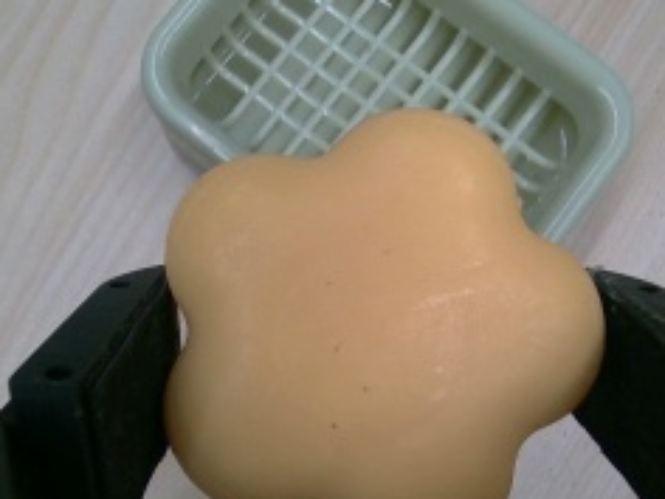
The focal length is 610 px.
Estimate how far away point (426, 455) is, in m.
0.08
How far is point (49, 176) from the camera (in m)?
0.20
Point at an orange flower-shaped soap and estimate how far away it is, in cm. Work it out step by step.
Pixel: (393, 319)
Edges: (190, 334), (601, 334)
Size in pixels = 601 - 190 = 411 px
Actual size ≈ 5.8 cm
Distance = focal length * actual size / size in pixels = 610 * 5.8 / 411 = 8.6 cm
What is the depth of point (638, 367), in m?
0.09
